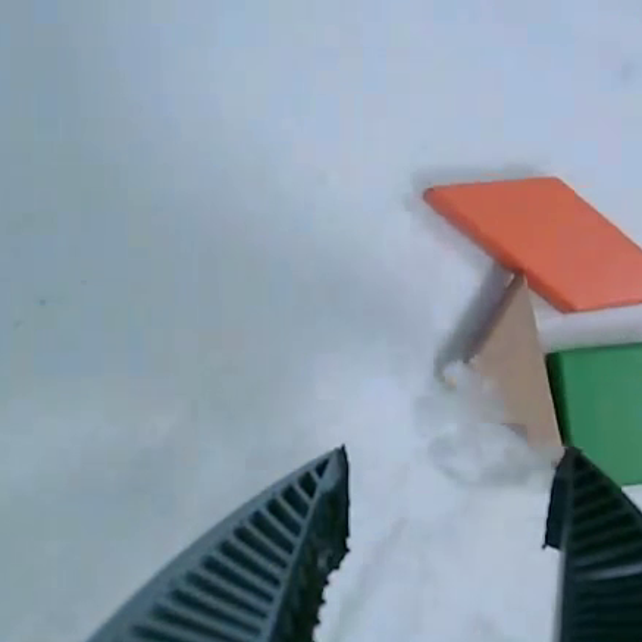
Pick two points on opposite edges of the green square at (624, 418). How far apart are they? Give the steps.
Real span ≈ 3.7 cm
Opposite edges: (614, 346), (634, 484)
Span in the image = √((634 - 614)² + (484 - 346)²) = 139 px
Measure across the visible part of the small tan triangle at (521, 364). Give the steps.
Real span ≈ 1.8 cm
Opposite edges: (479, 374), (544, 359)
Span in the image = √((544 - 479)² + (374 - 359)²) = 67 px
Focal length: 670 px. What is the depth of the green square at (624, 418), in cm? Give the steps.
Depth = focal length · real span / span in the image = 670 · 3.7 / 139 = 17.8 cm
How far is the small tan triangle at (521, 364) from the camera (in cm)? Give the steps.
Depth = focal length · real span / span in the image = 670 · 1.8 / 67 = 18.0 cm
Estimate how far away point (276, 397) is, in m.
0.166
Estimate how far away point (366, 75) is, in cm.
18.4
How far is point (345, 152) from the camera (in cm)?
17.8
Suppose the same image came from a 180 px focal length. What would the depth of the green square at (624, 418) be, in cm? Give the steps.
Depth = focal length · real span / span in the image = 180 · 3.7 / 139 = 4.8 cm
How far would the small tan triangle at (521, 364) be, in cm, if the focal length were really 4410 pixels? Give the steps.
Depth = focal length · real span / span in the image = 4410 · 1.8 / 67 = 118.5 cm
